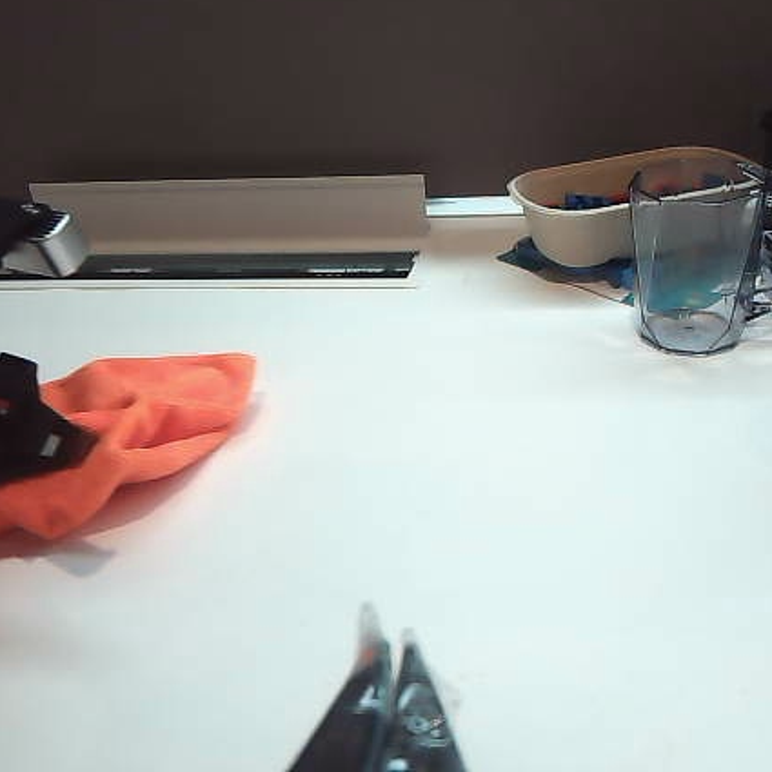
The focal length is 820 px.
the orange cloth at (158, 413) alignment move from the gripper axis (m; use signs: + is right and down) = [-0.158, 0.178]
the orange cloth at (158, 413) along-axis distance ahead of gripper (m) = 0.279
